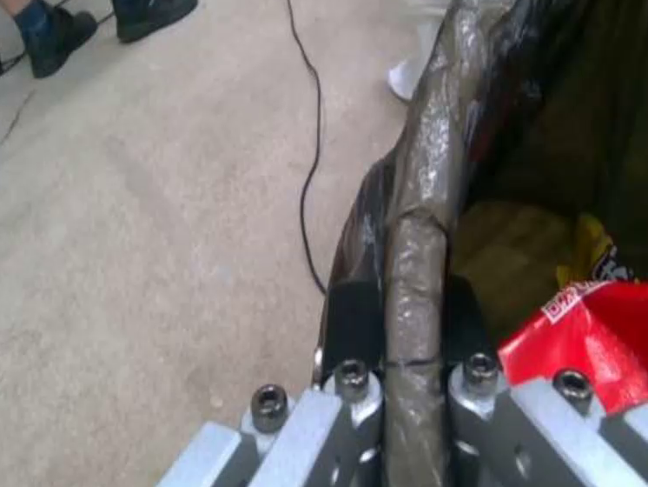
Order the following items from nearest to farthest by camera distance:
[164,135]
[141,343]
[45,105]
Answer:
[141,343], [164,135], [45,105]

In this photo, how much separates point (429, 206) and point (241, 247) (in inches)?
28.89

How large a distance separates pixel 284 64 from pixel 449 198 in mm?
1133

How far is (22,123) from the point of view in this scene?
1262 mm

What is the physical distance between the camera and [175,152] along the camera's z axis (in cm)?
104.5

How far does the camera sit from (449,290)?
123mm

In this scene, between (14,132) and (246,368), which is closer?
(246,368)

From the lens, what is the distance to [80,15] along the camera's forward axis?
1.50 metres

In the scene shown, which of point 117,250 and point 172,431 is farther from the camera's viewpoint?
point 117,250

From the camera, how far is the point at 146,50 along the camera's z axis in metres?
1.38

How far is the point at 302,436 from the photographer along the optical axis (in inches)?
3.24

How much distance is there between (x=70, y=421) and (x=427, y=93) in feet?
2.45

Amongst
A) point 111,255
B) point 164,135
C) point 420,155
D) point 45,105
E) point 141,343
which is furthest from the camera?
point 45,105

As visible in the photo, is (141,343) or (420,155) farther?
(141,343)

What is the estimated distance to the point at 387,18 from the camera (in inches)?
47.77

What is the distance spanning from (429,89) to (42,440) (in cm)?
77.0

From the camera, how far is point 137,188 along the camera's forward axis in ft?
3.26

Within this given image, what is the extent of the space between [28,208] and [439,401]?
1179 millimetres

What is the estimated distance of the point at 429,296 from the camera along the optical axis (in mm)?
107

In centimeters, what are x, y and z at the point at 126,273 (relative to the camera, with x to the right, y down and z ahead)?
(-38.0, 4.4, 84.9)

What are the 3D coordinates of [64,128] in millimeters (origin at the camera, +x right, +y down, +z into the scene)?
(-703, -235, 1208)

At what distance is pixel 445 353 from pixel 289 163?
33.50 inches

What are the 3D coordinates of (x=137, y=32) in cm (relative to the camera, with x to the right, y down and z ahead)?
(-60.3, -51.4, 143.4)
